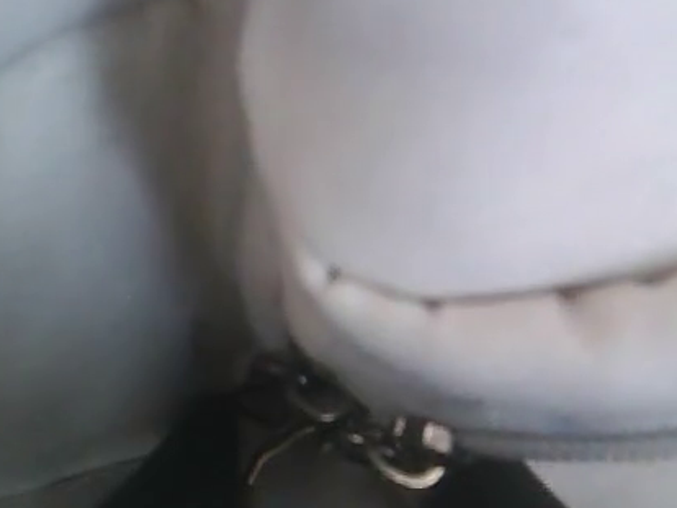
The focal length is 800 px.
(1) I'd like the distance from the camera to point x=231, y=459. Reply in plain English.
Solution: Seen from the camera, point x=231, y=459 lies at a depth of 4 inches.
(2) I'd like the distance from the camera to point x=273, y=466. Reply in plain English.
Solution: Seen from the camera, point x=273, y=466 lies at a depth of 4 inches.
(3) I'd like the distance from the camera to point x=237, y=440. Reply in plain English.
Solution: Seen from the camera, point x=237, y=440 lies at a depth of 4 inches.
(4) I'd like the distance from the camera to point x=193, y=476. Reply in plain English.
Solution: Seen from the camera, point x=193, y=476 lies at a depth of 4 inches.
